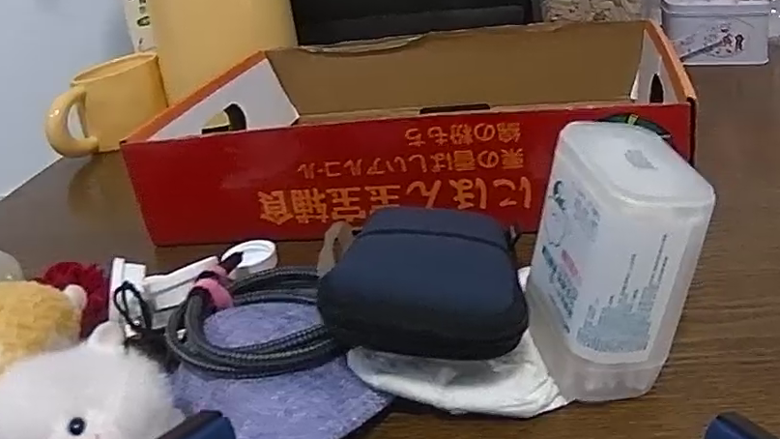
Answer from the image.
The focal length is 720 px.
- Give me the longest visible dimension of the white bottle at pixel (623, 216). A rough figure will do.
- about 4 inches
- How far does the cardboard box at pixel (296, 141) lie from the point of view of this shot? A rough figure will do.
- about 15 inches
